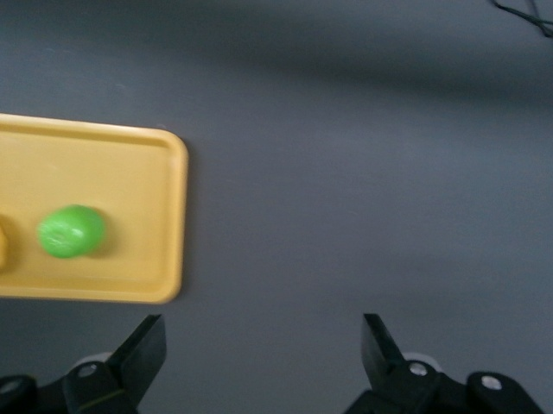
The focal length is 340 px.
(1) Estimate the camera's range to the point at (121, 134). In mm, please. Format: JSON
Solution: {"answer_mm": 474}
(2) what depth is the point at (118, 197) at
In mm, please. Format: JSON
Solution: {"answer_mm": 515}
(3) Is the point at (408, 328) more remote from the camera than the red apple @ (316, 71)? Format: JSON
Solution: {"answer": null}
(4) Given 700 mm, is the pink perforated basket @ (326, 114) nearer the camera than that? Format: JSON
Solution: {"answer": null}
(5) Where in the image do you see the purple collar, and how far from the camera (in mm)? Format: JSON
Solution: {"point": null, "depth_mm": null}
